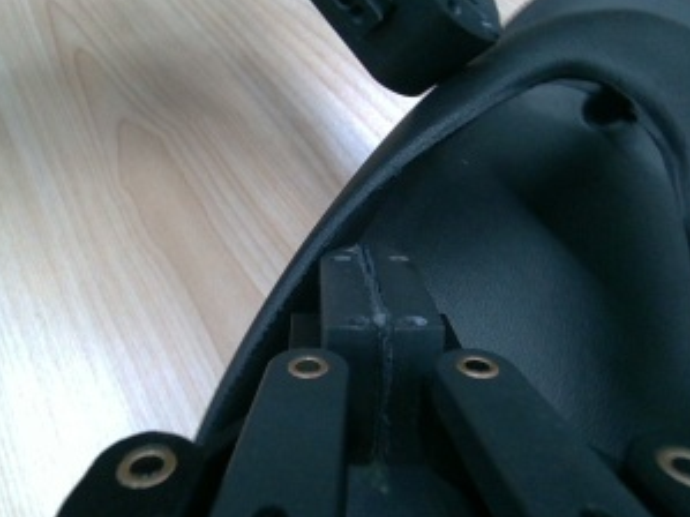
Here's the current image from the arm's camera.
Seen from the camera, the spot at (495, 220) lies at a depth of 5.7 in.
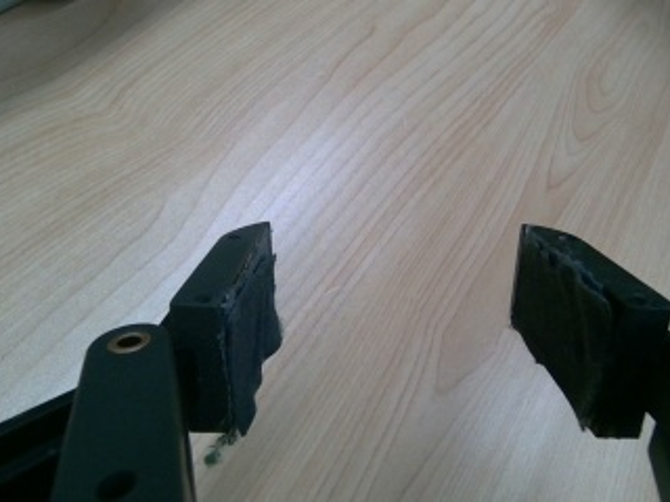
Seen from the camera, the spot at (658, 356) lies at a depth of 2.8 in.
